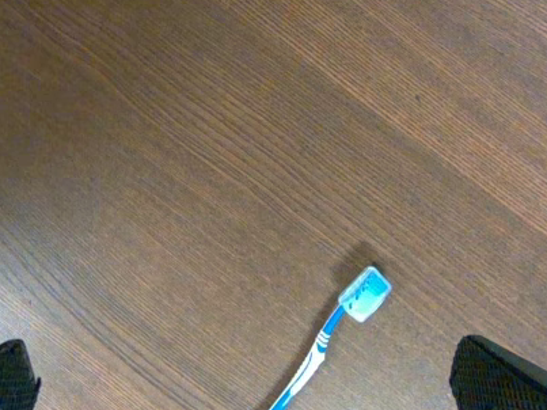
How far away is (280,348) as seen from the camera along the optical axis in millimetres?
336

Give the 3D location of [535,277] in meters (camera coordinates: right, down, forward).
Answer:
(0.193, 0.054, 0.335)

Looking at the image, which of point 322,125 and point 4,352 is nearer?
point 4,352

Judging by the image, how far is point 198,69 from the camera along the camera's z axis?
0.342 meters

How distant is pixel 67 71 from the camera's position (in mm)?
343

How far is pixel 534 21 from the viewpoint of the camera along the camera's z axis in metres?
0.340

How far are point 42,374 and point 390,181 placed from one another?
1.018ft

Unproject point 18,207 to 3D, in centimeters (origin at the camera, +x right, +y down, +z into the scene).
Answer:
(-20.5, 0.2, 34.0)

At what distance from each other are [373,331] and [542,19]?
10.49 inches

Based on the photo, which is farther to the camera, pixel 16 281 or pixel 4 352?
pixel 16 281

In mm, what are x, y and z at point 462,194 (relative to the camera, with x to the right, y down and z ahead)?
(141, -8, 337)

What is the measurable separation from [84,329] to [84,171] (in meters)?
0.124

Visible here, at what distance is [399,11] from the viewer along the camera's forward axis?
34.1 centimetres

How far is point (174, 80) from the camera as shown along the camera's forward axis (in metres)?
0.342

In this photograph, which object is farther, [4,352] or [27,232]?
[27,232]

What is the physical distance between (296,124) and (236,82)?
0.187 ft

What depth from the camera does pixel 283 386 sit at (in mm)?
335

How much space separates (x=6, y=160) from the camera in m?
0.341

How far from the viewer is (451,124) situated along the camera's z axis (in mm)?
339

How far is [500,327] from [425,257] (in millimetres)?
75

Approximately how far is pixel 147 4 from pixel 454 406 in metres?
0.388
